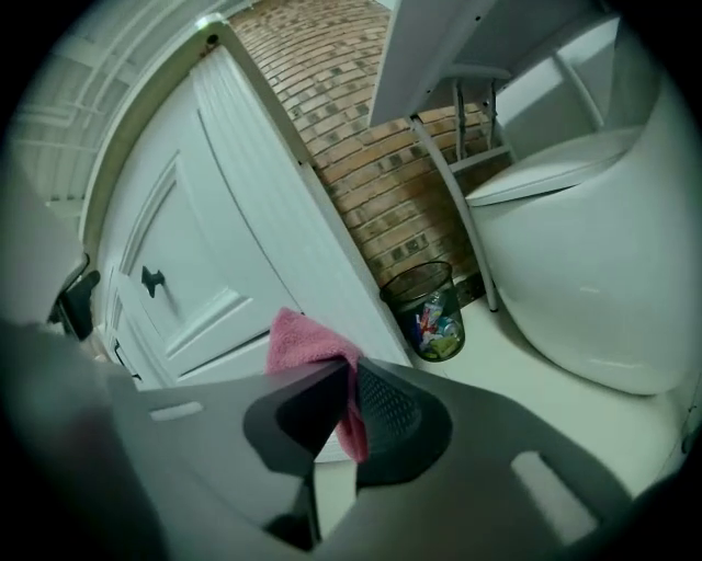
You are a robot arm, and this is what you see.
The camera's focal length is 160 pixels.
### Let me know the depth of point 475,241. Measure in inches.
15.8 inches or so.

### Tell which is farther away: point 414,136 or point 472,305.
That's point 472,305.

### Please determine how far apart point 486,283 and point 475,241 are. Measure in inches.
That's roughly 5.9 inches.

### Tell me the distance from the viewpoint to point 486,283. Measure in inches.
I'd estimate 17.5 inches.

